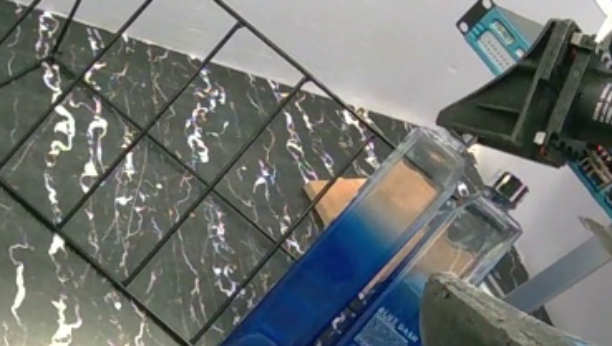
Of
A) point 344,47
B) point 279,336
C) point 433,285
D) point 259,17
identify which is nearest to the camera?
point 433,285

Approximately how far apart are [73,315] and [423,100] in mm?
717

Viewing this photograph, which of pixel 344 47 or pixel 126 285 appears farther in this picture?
pixel 344 47

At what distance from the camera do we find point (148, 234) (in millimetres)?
735

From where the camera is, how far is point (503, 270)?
1.056 metres

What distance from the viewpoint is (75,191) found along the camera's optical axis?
2.341ft

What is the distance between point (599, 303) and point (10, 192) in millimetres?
778

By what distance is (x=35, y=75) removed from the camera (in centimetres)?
79.2

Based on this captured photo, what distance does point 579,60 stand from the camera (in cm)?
57.2

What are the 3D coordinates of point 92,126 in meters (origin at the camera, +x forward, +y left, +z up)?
(0.789, 0.242, 0.052)

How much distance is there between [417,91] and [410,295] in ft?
1.868

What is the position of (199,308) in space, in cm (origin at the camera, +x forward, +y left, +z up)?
(70.7, 10.7, -13.6)

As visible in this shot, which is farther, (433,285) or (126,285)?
(126,285)

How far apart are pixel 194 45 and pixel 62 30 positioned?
0.195 metres

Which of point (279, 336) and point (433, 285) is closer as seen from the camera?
point (433, 285)

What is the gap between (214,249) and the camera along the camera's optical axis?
0.773m

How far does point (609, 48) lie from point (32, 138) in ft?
1.776

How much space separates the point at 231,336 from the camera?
2.118 feet

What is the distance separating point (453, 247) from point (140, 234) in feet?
1.015

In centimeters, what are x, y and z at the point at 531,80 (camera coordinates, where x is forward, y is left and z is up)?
(59.2, -17.5, 7.2)

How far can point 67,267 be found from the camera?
64.9 cm

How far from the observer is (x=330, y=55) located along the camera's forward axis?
3.464ft

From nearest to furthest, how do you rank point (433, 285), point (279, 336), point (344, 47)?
point (433, 285) → point (279, 336) → point (344, 47)
